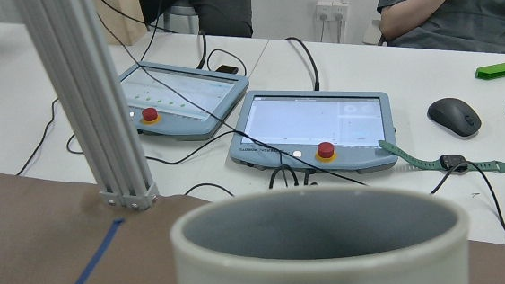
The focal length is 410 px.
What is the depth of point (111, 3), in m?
1.079
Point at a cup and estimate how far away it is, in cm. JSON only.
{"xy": [311, 272], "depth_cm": 10.2}
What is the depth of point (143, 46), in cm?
114.2
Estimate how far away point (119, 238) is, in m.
0.506
